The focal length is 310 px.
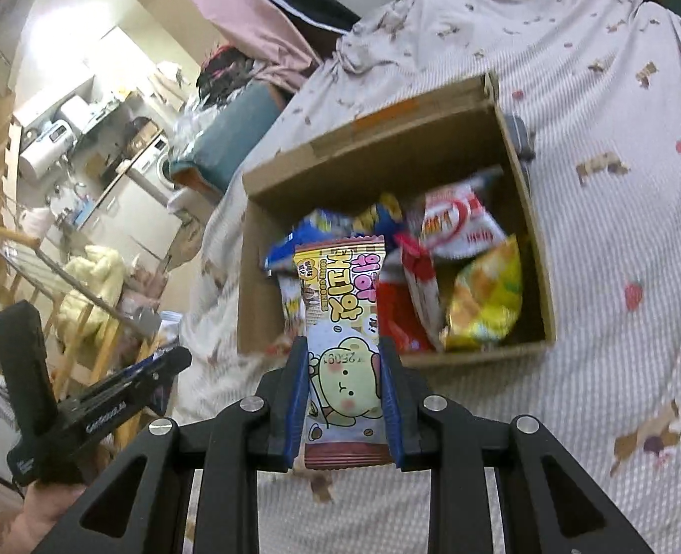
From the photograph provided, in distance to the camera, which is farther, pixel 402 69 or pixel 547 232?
pixel 402 69

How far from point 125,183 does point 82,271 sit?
909 millimetres

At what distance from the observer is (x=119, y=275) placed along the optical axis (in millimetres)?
1790

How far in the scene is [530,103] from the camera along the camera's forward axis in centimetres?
35.5

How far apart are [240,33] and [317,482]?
1183 mm

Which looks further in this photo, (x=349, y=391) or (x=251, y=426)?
(x=349, y=391)

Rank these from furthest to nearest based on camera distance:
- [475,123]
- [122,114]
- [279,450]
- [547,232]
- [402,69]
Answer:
[122,114] → [402,69] → [547,232] → [475,123] → [279,450]

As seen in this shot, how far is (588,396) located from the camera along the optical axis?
0.547ft

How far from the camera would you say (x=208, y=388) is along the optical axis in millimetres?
403

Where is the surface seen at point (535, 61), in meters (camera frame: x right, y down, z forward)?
(0.364, -0.398, 0.380)

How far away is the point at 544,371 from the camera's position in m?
0.202

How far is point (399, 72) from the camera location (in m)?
0.664

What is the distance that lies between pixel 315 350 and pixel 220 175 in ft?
1.881

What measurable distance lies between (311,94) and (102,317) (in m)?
1.858

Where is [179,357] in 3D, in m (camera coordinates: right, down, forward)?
(-0.128, 0.065, 0.215)

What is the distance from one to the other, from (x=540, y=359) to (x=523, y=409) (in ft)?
0.142

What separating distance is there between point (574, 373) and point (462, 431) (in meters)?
0.201

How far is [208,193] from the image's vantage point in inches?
23.30

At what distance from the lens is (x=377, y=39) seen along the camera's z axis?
2.801 ft

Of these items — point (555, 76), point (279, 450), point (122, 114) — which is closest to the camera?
point (279, 450)

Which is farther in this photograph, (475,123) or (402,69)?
(402,69)

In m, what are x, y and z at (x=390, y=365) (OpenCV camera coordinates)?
(0.016, 0.029, 0.097)

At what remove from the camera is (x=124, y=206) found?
2.054 metres
